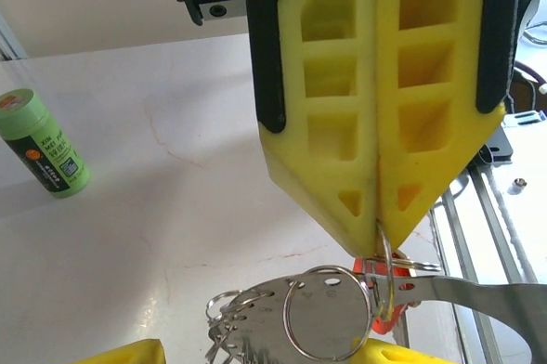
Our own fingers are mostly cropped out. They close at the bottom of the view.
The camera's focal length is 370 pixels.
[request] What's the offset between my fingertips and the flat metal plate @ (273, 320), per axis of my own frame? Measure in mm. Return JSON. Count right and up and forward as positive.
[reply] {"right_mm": 5, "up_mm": 2, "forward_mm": 12}
